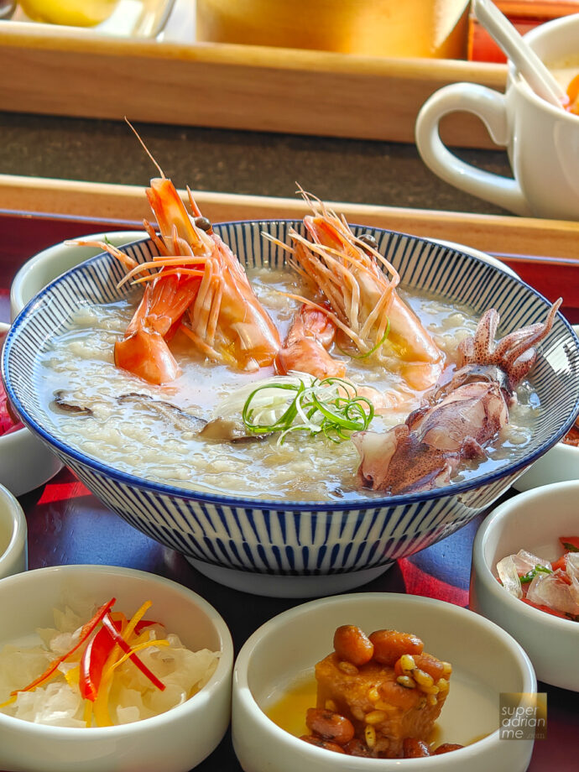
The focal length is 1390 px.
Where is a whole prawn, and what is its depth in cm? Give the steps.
Position in the image: (190, 295)
Edge pixels: (129, 124), (215, 361)
Apparent size = √((215 - 129)² + (361 - 124)²) = 252 px
Real size ≈ 9.6 cm
Depth = focal length × real size / apparent size = 1390 × 9.6 / 252 = 53.0 cm
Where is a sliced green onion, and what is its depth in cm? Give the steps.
Position in the image: (309, 409)
Edge pixels: (242, 410), (372, 409)
Apparent size = √((372 - 242)² + (410 - 409)²) = 130 px
Real size ≈ 4.4 cm
Depth = focal length × real size / apparent size = 1390 × 4.4 / 130 = 47.0 cm
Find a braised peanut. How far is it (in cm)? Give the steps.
Position in the image: (394, 645)
Edge pixels: (373, 645), (424, 645)
Apparent size = 424 - 373 = 51 px
Real size ≈ 1.5 cm
Depth = focal length × real size / apparent size = 1390 × 1.5 / 51 = 40.9 cm
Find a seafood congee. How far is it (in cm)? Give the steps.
Position in the image: (288, 369)
Edge pixels: (44, 352), (535, 394)
Apparent size = √((535 - 44)² + (394 - 352)²) = 493 px
Real size ≈ 17.6 cm
Depth = focal length × real size / apparent size = 1390 × 17.6 / 493 = 49.6 cm
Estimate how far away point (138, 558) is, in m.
0.474
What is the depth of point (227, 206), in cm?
63.8
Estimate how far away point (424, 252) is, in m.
0.555
